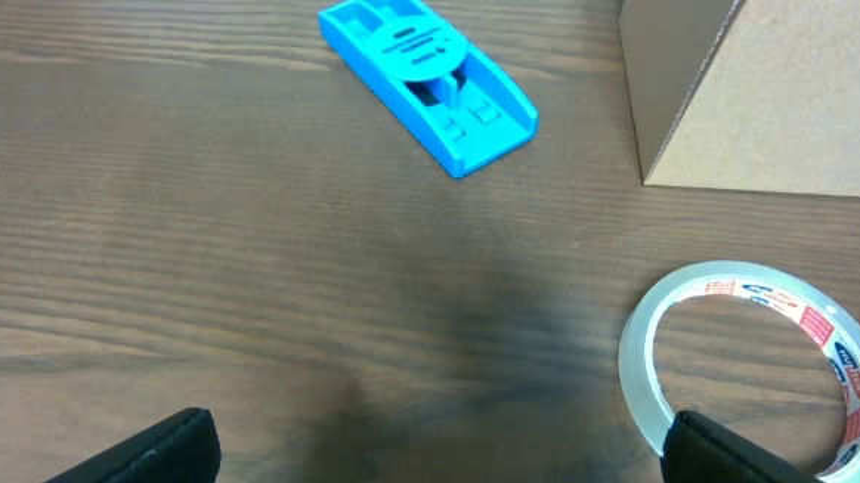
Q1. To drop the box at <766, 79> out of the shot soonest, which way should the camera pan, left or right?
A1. left

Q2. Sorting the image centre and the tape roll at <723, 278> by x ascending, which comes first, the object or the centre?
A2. the centre

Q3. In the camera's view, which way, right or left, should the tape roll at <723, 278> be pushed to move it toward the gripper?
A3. left

